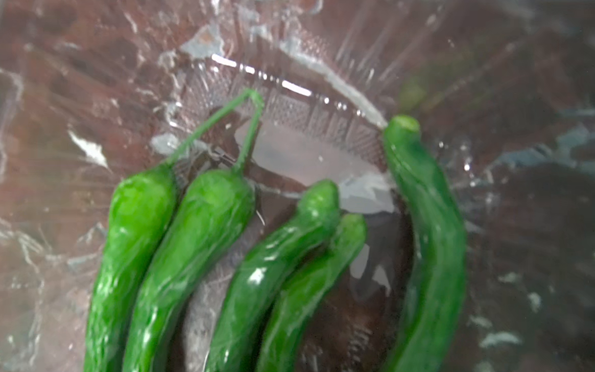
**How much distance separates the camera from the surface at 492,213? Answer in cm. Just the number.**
11.4

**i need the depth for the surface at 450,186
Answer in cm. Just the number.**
11.3

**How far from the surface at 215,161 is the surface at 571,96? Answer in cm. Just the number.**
10.7

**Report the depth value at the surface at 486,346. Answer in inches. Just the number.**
4.5

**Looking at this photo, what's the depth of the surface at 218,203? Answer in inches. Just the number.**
3.7

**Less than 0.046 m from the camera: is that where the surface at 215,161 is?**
no

